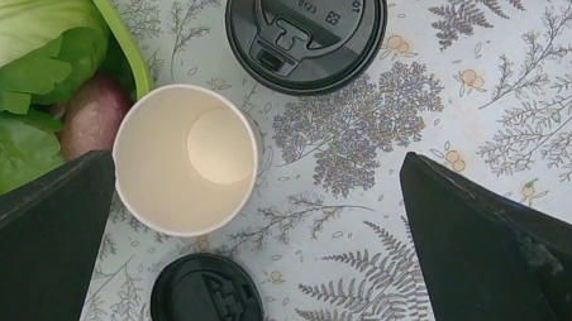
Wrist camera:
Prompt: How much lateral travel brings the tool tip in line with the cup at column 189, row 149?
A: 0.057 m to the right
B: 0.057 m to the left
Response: B

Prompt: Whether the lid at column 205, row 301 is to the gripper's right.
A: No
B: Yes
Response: A

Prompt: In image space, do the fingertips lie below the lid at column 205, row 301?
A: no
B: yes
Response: A

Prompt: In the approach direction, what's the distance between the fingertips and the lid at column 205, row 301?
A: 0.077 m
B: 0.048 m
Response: B

